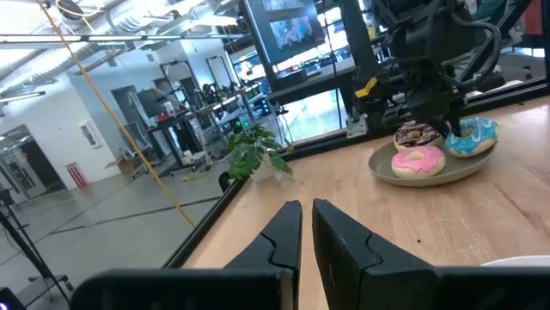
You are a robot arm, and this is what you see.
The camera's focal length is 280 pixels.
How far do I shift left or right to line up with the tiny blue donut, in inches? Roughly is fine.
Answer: right by 11in
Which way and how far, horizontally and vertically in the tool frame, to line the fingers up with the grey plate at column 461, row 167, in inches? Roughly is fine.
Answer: right by 11in; down by 4in
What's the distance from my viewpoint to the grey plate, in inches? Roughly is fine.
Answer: 17in
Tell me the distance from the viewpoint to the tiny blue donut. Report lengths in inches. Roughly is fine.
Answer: 17in
